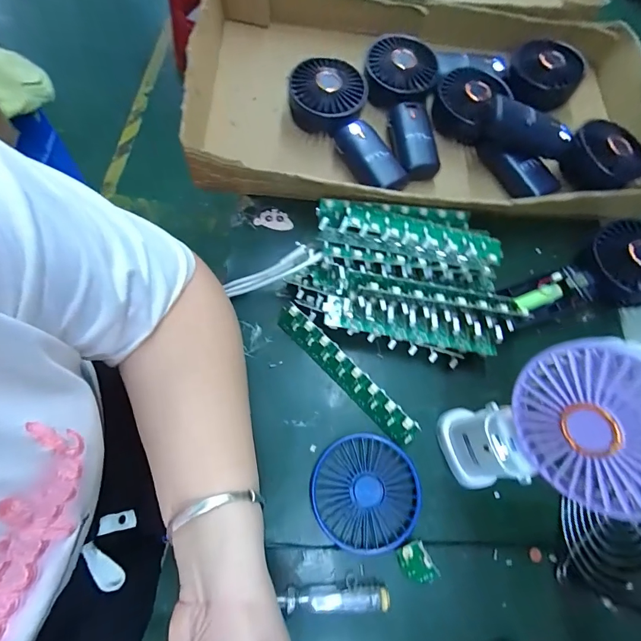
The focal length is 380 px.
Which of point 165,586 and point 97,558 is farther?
point 97,558

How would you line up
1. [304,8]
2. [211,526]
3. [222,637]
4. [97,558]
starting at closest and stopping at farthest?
1. [222,637]
2. [211,526]
3. [97,558]
4. [304,8]

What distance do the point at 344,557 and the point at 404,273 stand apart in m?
0.244

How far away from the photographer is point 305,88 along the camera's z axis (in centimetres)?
41.3

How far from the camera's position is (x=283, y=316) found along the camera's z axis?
1.191ft

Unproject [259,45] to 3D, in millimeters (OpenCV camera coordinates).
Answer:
(-80, -356, 488)

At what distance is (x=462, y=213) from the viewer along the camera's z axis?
1.282 ft

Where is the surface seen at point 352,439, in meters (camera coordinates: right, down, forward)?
(0.028, 0.101, 0.321)

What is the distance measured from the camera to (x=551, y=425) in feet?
0.697

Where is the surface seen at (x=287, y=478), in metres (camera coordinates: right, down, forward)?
(-0.028, 0.134, 0.319)

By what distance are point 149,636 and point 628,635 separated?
37.6 centimetres

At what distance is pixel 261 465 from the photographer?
0.327m

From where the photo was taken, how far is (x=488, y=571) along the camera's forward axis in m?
0.299

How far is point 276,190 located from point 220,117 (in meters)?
0.145

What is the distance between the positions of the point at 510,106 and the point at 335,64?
19.7 cm

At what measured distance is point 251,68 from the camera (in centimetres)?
47.1

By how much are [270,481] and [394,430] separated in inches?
4.52

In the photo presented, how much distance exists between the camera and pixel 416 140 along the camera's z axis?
41.6cm

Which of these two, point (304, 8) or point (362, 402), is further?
point (304, 8)

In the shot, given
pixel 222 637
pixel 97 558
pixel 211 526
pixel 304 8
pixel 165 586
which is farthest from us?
pixel 304 8

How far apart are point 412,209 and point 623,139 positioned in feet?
0.775

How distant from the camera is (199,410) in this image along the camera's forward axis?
26.7 centimetres

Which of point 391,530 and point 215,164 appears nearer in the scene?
point 391,530
